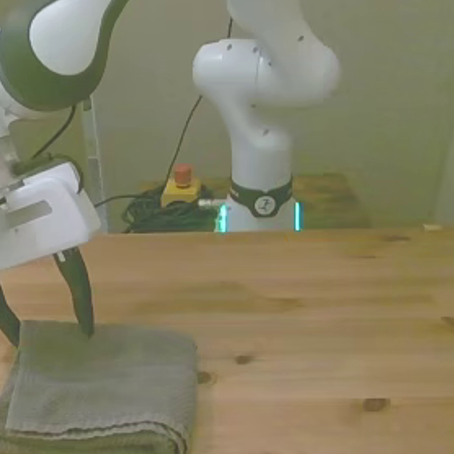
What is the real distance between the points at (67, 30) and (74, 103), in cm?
6.4
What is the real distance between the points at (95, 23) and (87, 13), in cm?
1.1
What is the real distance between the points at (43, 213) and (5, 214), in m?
0.044
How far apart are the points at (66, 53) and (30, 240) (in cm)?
19.1
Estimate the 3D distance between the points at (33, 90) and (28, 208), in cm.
12.2
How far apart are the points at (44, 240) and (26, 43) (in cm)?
19.0
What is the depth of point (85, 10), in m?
0.585
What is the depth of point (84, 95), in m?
0.598
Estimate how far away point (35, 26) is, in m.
0.560
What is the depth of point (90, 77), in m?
0.589
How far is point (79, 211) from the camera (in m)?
0.633
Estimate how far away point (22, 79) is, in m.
0.572
